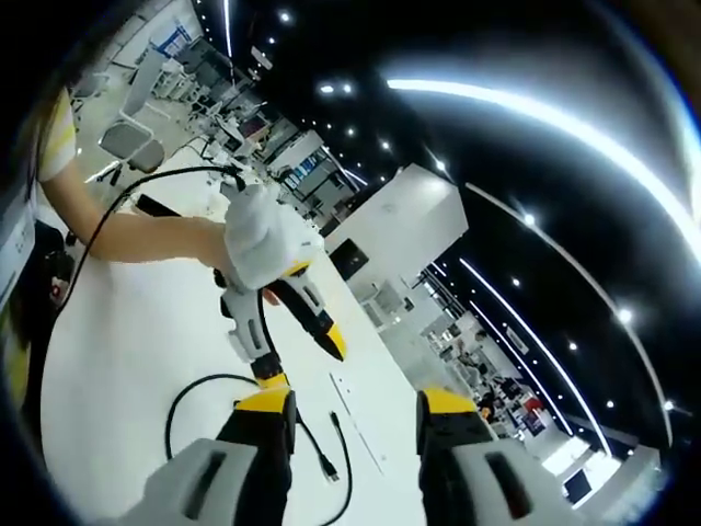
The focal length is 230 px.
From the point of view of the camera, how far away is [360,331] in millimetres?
994

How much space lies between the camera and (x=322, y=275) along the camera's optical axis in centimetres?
114.6

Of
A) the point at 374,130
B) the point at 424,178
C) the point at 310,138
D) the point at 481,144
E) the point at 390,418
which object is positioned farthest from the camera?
the point at 310,138

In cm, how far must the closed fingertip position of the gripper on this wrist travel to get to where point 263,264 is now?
10.4

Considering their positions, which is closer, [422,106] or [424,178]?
[422,106]

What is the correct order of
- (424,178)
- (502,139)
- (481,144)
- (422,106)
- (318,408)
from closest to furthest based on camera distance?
1. (318,408)
2. (502,139)
3. (481,144)
4. (422,106)
5. (424,178)

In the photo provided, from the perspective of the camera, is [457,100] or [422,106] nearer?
[457,100]

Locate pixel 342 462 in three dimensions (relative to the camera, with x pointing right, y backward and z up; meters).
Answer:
(-0.021, -0.320, -0.338)

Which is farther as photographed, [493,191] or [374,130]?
[374,130]

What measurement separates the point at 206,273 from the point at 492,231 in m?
4.127

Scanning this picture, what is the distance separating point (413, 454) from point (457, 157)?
11.121 ft

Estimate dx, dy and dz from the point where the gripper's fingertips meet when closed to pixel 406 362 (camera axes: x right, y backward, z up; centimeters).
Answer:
(26.7, -100.3, -38.8)

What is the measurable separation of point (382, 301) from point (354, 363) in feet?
7.117

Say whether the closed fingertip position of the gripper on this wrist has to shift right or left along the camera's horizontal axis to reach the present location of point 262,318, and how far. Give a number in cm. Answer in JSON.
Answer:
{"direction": "left", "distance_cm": 9.4}

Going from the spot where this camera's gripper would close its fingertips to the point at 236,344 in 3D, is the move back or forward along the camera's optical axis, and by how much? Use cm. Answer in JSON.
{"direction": "forward", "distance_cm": 4.8}

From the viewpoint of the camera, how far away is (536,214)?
2.206 metres

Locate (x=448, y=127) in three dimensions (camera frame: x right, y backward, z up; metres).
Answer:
(1.258, -2.402, 1.996)

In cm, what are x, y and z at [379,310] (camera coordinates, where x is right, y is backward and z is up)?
(31.3, -278.3, -40.3)

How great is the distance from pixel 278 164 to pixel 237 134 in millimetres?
3448

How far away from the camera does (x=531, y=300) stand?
3.539 m

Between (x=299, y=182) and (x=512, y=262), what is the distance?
175.41 inches

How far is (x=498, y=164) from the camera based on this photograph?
2.218 m

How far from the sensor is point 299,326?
0.601 meters

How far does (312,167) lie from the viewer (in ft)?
14.320

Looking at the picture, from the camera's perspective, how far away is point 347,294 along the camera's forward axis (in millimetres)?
1285

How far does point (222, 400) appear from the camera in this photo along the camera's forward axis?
0.252m

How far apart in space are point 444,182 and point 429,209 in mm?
558
